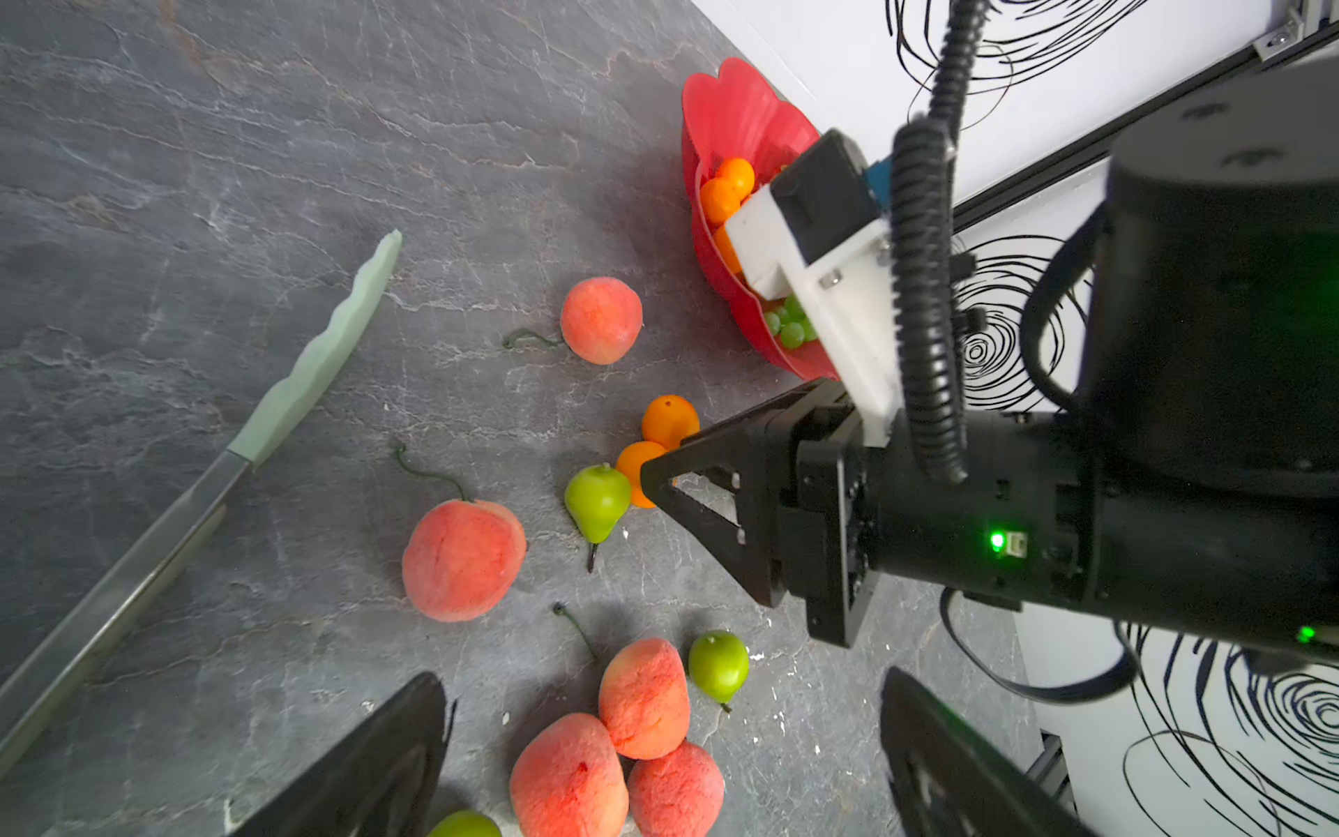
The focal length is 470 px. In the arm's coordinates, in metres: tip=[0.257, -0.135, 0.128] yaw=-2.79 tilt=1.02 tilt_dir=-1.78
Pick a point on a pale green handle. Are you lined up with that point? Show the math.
Pale green handle: at (295, 393)
Spot straight below the gripper: (450, 653)
Offset right in the image: about -0.066 m
Offset up in the image: about 0.073 m
Image right, in the arm's axes = (cos(yaw), sin(yaw)) = (cos(-2.79), sin(-2.79)) = (-0.939, -0.344)
Image up, in the arm's axes = (-sin(yaw), cos(yaw)) = (0.344, -0.939)
Move = offset right * image right + offset up * image up = -0.066 * (-0.939, -0.344) + 0.073 * (0.344, -0.939) = (0.087, -0.046) m
Target = tip + move = (0.257, -0.135) + (0.087, -0.046) = (0.344, -0.181) m
Distance to move = sqrt(0.087^2 + (-0.046)^2) = 0.098 m
Lined up (within 0.02 m)? 0.098 >= 0.02, so no
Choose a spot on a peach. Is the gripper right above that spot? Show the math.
Peach: at (644, 687)
Spot straight below the gripper: (450, 653)
Offset right in the image: about 0.066 m
Offset up in the image: about -0.015 m
Image right, in the arm's axes = (cos(yaw), sin(yaw)) = (cos(-2.79), sin(-2.79)) = (-0.939, -0.344)
Image up, in the arm's axes = (-sin(yaw), cos(yaw)) = (0.344, -0.939)
Move = offset right * image right + offset up * image up = 0.066 * (-0.939, -0.344) + (-0.015) * (0.344, -0.939) = (-0.067, -0.009) m
Target = tip + move = (0.257, -0.135) + (-0.067, -0.009) = (0.190, -0.144) m
Distance to move = sqrt((-0.067)^2 + (-0.009)^2) = 0.068 m
Lined up (within 0.02 m)? 0.068 >= 0.02, so no
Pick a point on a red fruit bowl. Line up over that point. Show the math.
Red fruit bowl: at (736, 117)
Spot straight below the gripper: (450, 653)
Offset right in the image: about 0.158 m
Offset up in the image: about 0.358 m
Image right, in the arm's axes = (cos(yaw), sin(yaw)) = (cos(-2.79), sin(-2.79)) = (-0.939, -0.344)
Image up, in the arm's axes = (-sin(yaw), cos(yaw)) = (0.344, -0.939)
Move = offset right * image right + offset up * image up = 0.158 * (-0.939, -0.344) + 0.358 * (0.344, -0.939) = (-0.025, -0.391) m
Target = tip + move = (0.257, -0.135) + (-0.025, -0.391) = (0.232, -0.526) m
Distance to move = sqrt((-0.025)^2 + (-0.391)^2) = 0.392 m
Lined up to begin with (within 0.02 m)? 0.392 >= 0.02, so no
